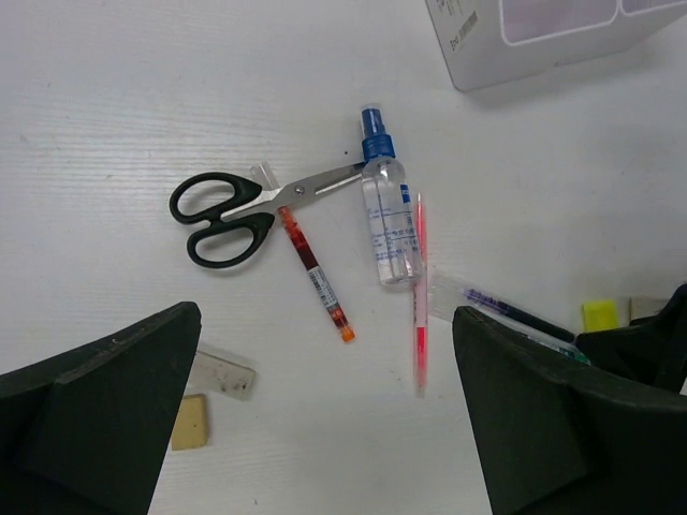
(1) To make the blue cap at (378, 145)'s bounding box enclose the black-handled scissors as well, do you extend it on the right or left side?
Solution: left
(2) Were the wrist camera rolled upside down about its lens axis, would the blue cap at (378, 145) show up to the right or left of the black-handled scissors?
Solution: left
